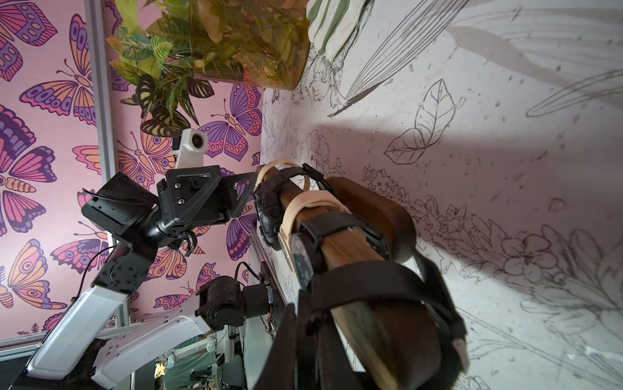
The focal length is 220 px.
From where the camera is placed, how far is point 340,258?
10.7cm

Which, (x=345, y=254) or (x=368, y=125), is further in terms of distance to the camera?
(x=368, y=125)

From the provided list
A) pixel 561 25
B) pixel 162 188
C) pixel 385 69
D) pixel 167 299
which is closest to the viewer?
pixel 561 25

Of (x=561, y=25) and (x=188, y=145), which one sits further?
(x=188, y=145)

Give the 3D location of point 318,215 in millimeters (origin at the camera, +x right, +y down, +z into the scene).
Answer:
(8, 14, 137)

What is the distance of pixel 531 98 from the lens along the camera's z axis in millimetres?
108

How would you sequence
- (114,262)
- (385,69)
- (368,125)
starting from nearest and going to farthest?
(385,69) < (368,125) < (114,262)

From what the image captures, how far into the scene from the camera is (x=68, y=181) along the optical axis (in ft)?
1.870

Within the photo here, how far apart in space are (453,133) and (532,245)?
2.78 inches

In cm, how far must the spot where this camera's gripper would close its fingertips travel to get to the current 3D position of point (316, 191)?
8.6

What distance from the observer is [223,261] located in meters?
0.786

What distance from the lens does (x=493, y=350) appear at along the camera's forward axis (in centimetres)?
12.3

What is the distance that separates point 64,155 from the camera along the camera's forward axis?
0.555 m

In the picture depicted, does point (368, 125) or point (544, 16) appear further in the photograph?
point (368, 125)

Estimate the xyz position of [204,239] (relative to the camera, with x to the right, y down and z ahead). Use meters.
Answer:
(-0.342, 0.153, 0.741)

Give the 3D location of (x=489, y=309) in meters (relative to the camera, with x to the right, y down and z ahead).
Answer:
(0.104, 0.063, 0.124)

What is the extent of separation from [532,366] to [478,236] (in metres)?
0.060

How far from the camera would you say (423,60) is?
16.2cm

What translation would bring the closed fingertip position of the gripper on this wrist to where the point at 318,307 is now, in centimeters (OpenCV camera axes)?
(0.4, -1.0, -1.4)

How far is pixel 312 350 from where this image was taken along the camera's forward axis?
0.073 metres

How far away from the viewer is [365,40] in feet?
0.726

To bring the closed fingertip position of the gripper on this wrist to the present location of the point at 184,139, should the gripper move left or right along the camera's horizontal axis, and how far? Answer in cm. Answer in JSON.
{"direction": "left", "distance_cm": 18.5}

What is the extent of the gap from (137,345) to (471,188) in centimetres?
55.1

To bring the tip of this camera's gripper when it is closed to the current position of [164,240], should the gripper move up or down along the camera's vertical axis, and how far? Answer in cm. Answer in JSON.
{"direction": "down", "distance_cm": 2.3}

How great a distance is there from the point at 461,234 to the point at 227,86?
694mm

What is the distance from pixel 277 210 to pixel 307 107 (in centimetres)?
21.7

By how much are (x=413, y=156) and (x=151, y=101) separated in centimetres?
35.9
